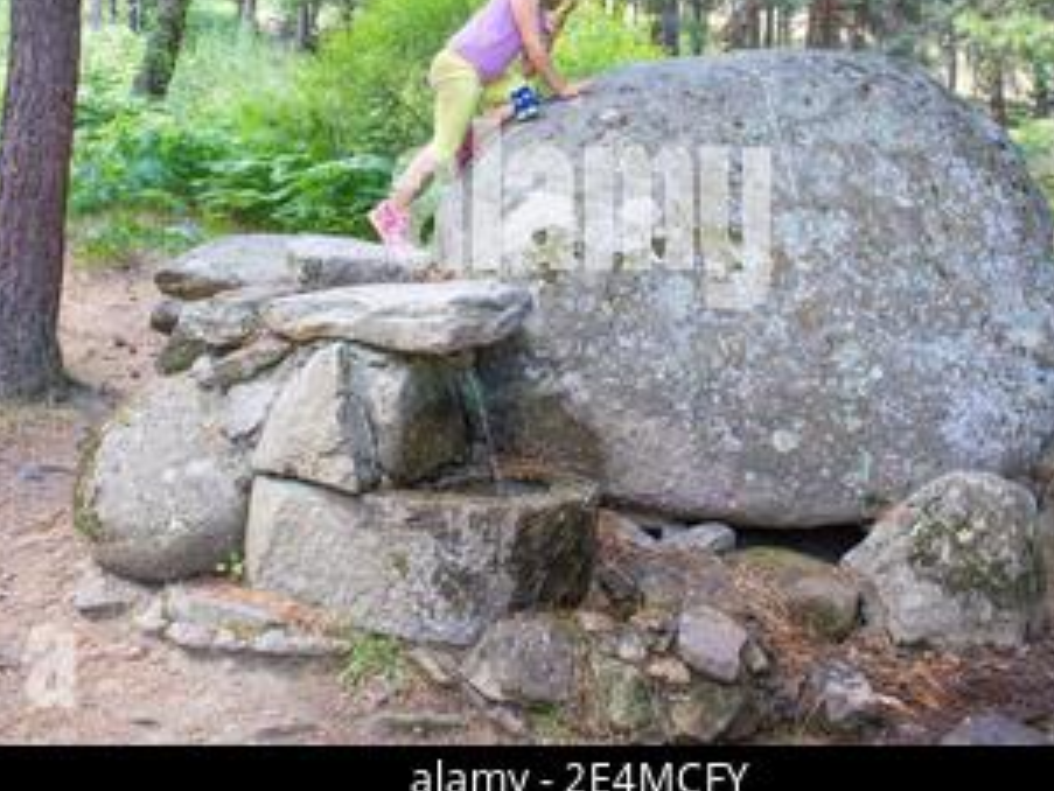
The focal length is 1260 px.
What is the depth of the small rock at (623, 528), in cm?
441.0
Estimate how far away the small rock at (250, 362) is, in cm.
426.6
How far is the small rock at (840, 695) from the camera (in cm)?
361.5
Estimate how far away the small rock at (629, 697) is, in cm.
351.3
